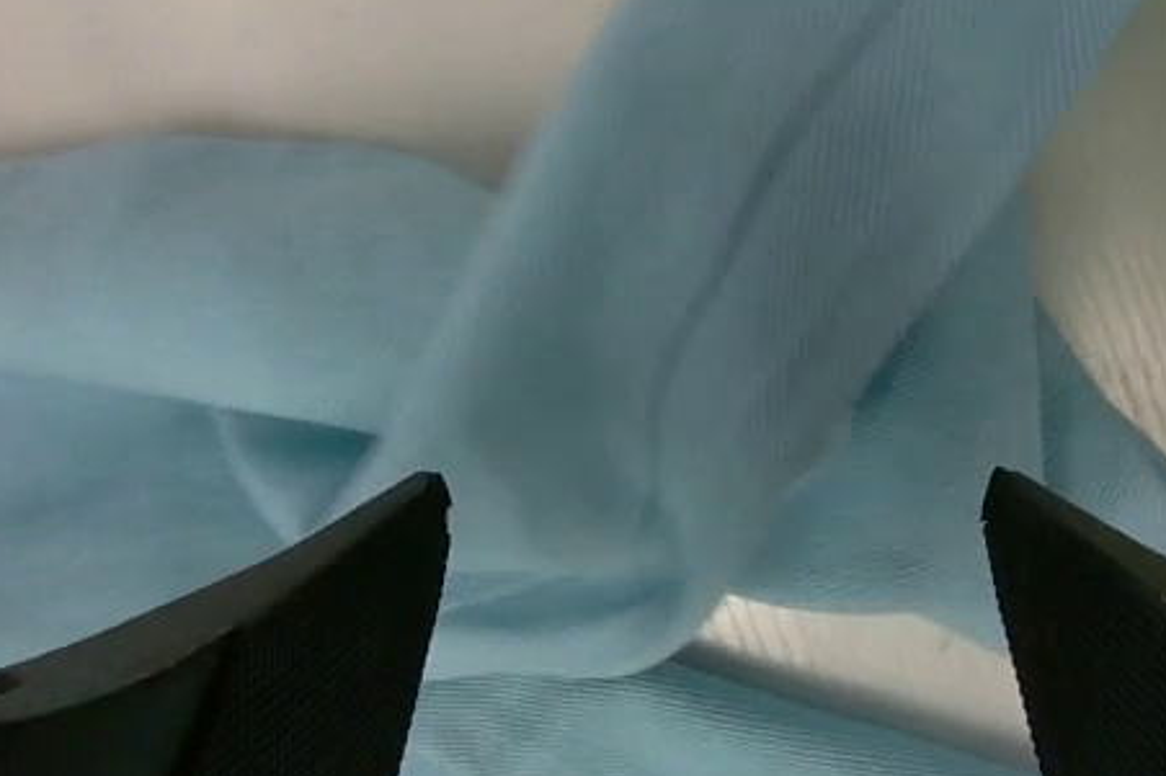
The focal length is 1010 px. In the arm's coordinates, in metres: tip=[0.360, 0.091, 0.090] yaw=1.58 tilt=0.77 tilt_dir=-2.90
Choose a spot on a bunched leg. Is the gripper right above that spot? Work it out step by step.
Bunched leg: pixel (754, 253)
Where the gripper would land: (764, 441)
Gap right in the image: about -0.002 m
Gap up in the image: about 0.036 m
Image right, in the arm's axes = (cos(yaw), sin(yaw)) = (cos(1.58), sin(1.58)) = (-0.009, 1.000)
Image up, in the arm's axes = (-sin(yaw), cos(yaw)) = (-1.000, -0.009)
Move = gap right * image right + gap up * image up = -0.002 * (-0.009, 1.000) + 0.036 * (-1.000, -0.009) = (-0.036, -0.002) m
Goal = tip + move = (0.360, 0.091) + (-0.036, -0.002) = (0.324, 0.089) m
Distance to move = sqrt((-0.036)^2 + (-0.002)^2) = 0.036 m
Lined up (within 0.02 m)? 0.036 >= 0.02, so no
